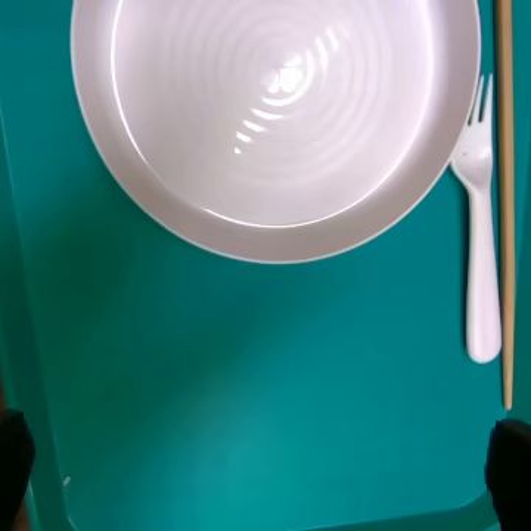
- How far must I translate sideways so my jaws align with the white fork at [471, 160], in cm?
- Right: 11 centimetres
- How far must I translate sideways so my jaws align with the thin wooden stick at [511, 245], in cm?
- Right: 14 centimetres
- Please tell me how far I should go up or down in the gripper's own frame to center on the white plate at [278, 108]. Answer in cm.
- Up: 4 centimetres
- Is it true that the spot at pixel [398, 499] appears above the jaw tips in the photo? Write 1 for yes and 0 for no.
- 0
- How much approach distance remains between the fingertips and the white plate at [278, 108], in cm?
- Approx. 18 centimetres
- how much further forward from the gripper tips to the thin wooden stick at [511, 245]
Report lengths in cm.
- Approx. 18 centimetres
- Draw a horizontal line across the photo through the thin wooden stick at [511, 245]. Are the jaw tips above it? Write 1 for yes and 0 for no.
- 0
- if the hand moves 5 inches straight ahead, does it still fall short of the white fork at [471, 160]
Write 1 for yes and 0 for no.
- 1
